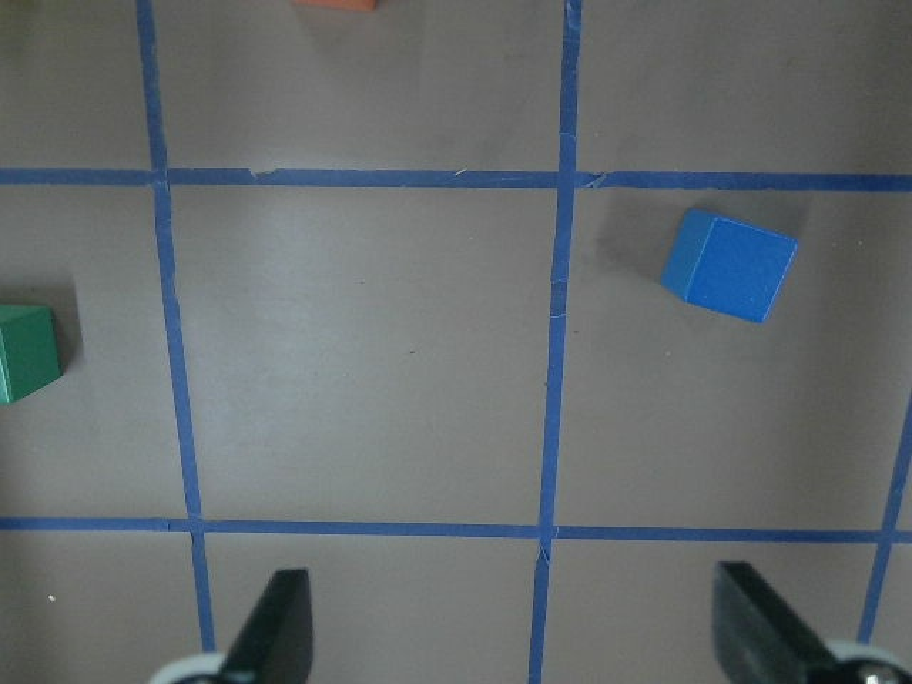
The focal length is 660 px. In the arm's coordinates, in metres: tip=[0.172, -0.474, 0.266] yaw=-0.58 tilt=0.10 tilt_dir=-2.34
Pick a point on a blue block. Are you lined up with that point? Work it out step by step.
Blue block: pixel (727, 267)
Where the gripper would land: (485, 344)
Gap right in the picture ≈ 0.130 m
Gap up in the picture ≈ 0.052 m
Picture right, in the arm's axes = (cos(yaw), sin(yaw)) = (cos(-0.58), sin(-0.58)) = (0.836, -0.548)
Picture up, in the arm's axes = (-sin(yaw), cos(yaw)) = (0.548, 0.836)
Move = gap right × picture right + gap up × picture up = 0.130 × (0.836, -0.548) + 0.052 × (0.548, 0.836) = (0.137, -0.028) m
Goal = tip + move = (0.172, -0.474) + (0.137, -0.028) = (0.309, -0.502) m
Length of the move = √(0.137² + (-0.028)²) = 0.140 m
Lined up (within 0.02 m)? 0.140 ≥ 0.02, so no
